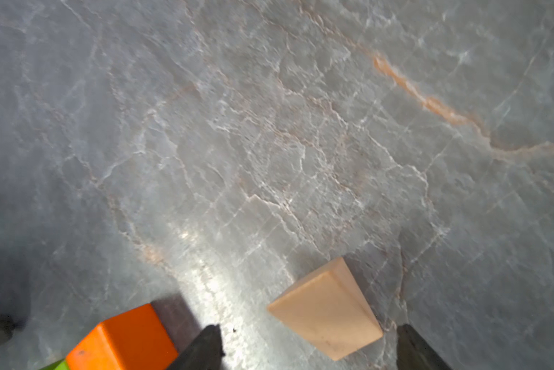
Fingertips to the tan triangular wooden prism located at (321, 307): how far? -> 14 mm.
